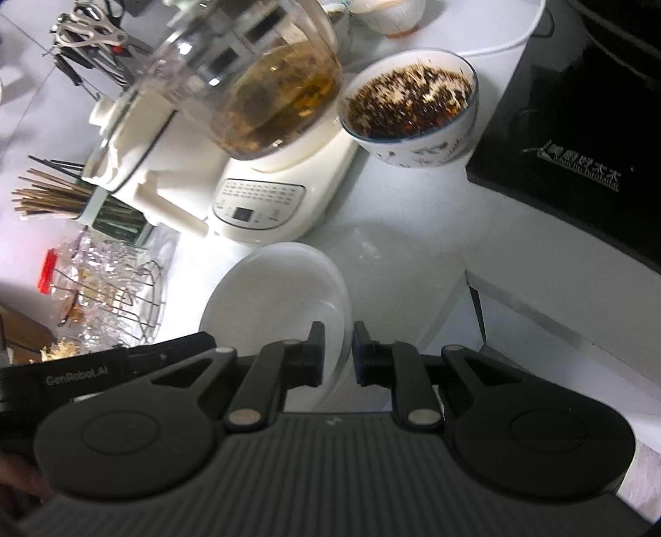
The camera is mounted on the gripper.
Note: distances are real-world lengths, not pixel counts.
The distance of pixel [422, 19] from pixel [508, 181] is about 0.35 m.
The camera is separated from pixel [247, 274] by 0.18 m.
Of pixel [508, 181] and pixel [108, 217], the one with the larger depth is pixel [108, 217].
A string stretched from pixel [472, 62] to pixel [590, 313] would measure 0.29 m.
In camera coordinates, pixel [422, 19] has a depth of 0.36 m.
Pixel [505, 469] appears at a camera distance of 0.04 m.
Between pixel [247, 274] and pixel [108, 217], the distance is 0.43 m.
